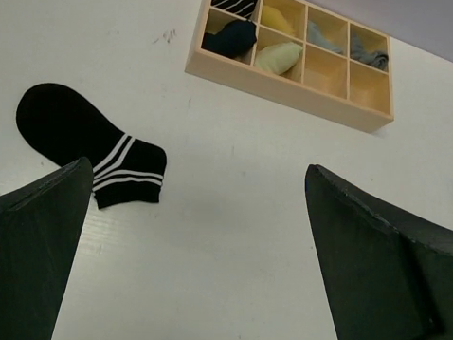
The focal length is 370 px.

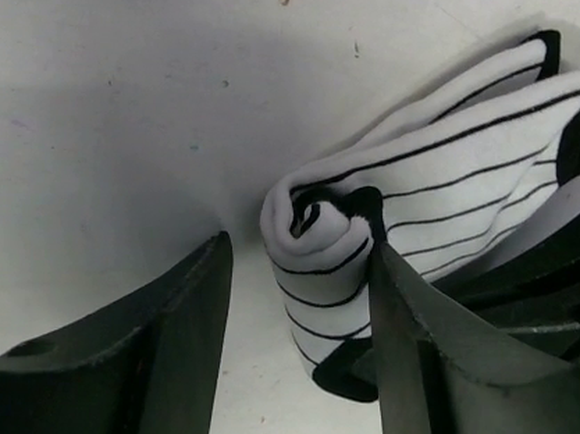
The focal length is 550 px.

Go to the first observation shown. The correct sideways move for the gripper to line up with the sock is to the left.
